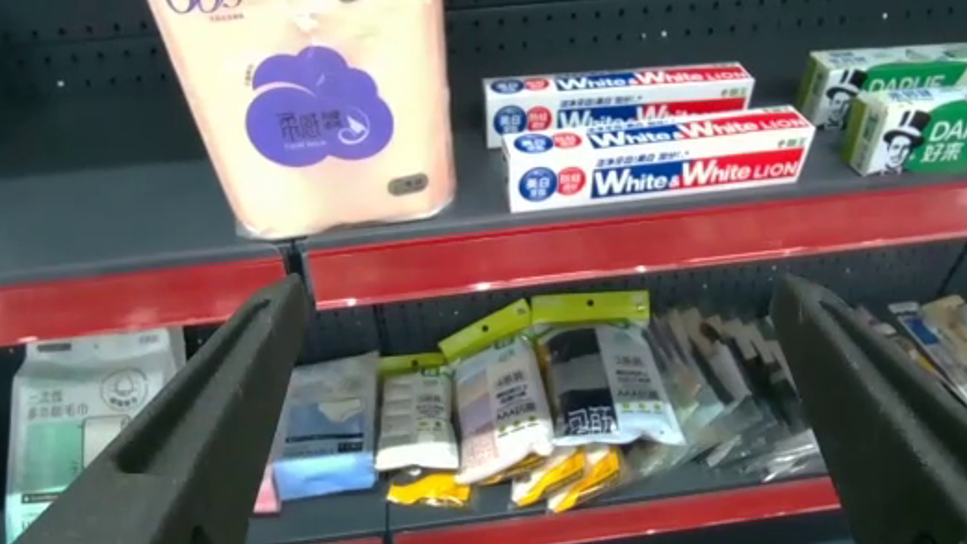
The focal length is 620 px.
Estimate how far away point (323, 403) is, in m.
0.774
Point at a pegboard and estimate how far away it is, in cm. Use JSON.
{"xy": [891, 273], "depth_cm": 91.4}
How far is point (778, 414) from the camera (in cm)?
73.1
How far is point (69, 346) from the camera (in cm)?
74.6
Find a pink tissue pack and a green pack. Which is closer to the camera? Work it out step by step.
Pink tissue pack: at (307, 58), depth ~ 34.1 cm
Green pack: at (925, 130), depth ~ 42.5 cm
Compare the depths: 34.1 < 42.5
Answer: pink tissue pack
